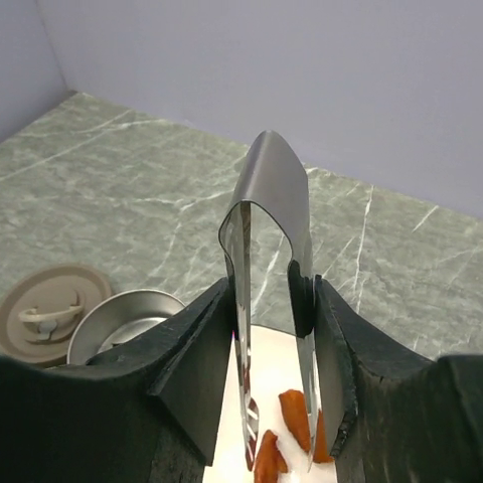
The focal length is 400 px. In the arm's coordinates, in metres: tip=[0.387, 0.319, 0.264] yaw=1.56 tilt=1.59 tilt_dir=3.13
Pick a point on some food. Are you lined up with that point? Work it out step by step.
Food: pixel (271, 463)
Going straight down, the gripper lands at: (272, 288)
Gap right in the image ≈ -0.004 m
Gap up in the image ≈ -0.014 m
Image right, in the arm's axes = (cos(yaw), sin(yaw)) = (cos(1.56), sin(1.56)) = (0.011, 1.000)
Image up, in the arm's axes = (-sin(yaw), cos(yaw)) = (-1.000, 0.011)
Move = gap right * image right + gap up * image up = -0.004 * (0.011, 1.000) + (-0.014) * (-1.000, 0.011) = (0.014, -0.004) m
Goal = tip + move = (0.387, 0.319) + (0.014, -0.004) = (0.401, 0.315) m
Length of the move = sqrt(0.014^2 + (-0.004)^2) = 0.015 m
Lined up (within 0.02 m)? 0.015 < 0.02, so yes
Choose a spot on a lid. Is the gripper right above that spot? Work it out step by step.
Lid: pixel (35, 319)
Going straight down, the gripper lands at: (272, 288)
Gap right in the image ≈ -0.228 m
Gap up in the image ≈ 0.100 m, after correcting for the viewing angle (in raw pixels, the point is below the landing spot)
Image right, in the arm's axes = (cos(yaw), sin(yaw)) = (cos(1.56), sin(1.56)) = (0.011, 1.000)
Image up, in the arm's axes = (-sin(yaw), cos(yaw)) = (-1.000, 0.011)
Move = gap right * image right + gap up * image up = -0.228 * (0.011, 1.000) + 0.100 * (-1.000, 0.011) = (-0.103, -0.227) m
Goal = tip + move = (0.387, 0.319) + (-0.103, -0.227) = (0.284, 0.092) m
Length of the move = sqrt((-0.103)^2 + (-0.227)^2) = 0.249 m
Lined up (within 0.02 m)? 0.249 >= 0.02, so no
